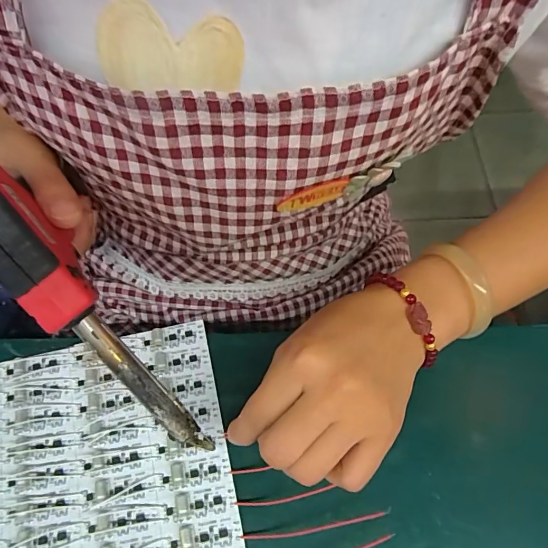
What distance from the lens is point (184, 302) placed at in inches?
14.38

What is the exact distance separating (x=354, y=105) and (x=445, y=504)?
221 millimetres

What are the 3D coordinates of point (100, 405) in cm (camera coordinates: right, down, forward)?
(-11.3, 8.7, 25.3)

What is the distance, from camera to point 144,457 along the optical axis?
239 mm

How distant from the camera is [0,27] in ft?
0.61

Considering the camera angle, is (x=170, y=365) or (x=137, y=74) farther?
(x=170, y=365)

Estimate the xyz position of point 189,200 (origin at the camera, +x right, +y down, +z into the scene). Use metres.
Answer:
(-0.048, -0.037, 0.239)

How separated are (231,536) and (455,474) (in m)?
0.14

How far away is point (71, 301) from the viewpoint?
18.9 centimetres

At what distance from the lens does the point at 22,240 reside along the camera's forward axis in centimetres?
18.3

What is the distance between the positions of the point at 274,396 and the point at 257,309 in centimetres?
16.5

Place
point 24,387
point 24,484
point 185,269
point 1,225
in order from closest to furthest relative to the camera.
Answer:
point 1,225, point 24,484, point 24,387, point 185,269

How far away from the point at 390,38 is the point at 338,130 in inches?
1.55

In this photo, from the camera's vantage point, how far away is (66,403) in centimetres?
25.4

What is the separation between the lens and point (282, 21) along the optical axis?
196 millimetres

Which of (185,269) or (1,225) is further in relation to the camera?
(185,269)

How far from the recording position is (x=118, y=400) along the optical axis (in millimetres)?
256

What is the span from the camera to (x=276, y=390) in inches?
7.97

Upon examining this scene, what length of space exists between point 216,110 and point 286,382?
0.13 metres

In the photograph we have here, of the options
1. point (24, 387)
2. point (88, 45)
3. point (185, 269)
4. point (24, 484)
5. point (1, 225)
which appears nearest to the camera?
point (1, 225)

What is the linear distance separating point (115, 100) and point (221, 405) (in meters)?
0.17

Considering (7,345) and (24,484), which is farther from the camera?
(7,345)

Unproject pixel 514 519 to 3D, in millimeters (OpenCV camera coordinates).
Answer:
(139, 145, 229)
